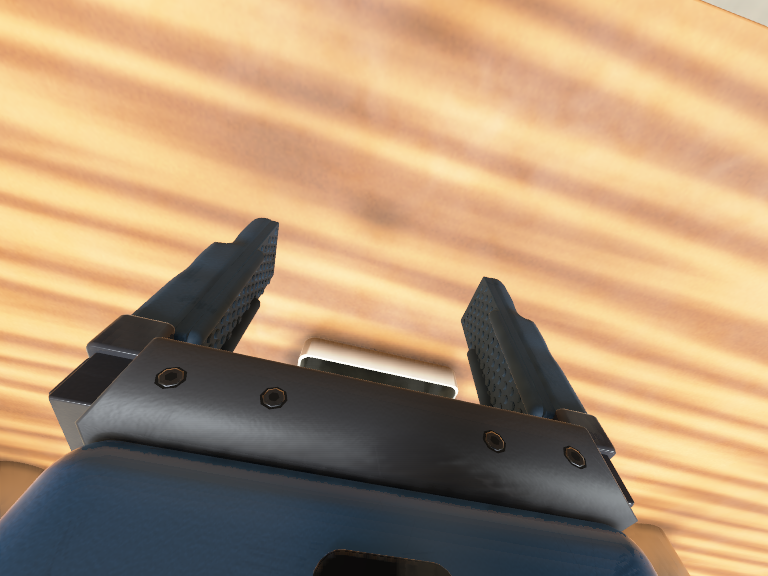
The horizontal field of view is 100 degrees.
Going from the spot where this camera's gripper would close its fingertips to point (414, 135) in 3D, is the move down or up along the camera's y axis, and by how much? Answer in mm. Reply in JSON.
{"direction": "up", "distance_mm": 100}

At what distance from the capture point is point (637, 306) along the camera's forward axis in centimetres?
29.5

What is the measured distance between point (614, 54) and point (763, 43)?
86mm

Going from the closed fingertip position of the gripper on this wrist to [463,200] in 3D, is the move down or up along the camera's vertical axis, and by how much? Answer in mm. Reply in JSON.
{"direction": "up", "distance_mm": 61}

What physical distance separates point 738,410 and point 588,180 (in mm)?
355

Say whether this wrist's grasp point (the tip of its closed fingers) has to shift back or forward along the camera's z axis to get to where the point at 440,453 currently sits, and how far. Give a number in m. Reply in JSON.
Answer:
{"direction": "back", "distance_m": 0.095}

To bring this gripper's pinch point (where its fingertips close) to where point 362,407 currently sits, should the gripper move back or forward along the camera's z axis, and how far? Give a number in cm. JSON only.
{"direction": "back", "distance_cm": 9.2}

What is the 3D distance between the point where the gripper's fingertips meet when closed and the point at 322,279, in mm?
145

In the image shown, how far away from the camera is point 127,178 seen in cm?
24.6

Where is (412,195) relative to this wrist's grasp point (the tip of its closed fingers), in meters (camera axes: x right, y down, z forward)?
(0.025, -0.065, 0.094)

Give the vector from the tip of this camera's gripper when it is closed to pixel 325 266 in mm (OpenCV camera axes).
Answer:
(-48, -13, 128)

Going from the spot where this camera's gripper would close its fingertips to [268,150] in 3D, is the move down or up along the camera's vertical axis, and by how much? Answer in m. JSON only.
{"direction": "up", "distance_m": 0.093}

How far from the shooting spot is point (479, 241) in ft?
0.870

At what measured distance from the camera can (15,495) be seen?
1.449 feet

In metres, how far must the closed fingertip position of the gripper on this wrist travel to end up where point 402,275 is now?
0.132

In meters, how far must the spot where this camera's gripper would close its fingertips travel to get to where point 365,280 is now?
0.135

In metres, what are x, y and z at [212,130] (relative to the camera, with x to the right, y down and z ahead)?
(-0.120, -0.110, 0.227)

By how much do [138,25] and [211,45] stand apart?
0.043 meters

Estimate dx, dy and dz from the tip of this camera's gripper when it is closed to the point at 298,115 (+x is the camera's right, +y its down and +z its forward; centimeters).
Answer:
(-5.5, -11.1, 6.7)

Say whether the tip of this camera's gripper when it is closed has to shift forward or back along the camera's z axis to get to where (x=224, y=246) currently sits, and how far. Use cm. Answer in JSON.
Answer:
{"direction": "back", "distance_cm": 4.2}
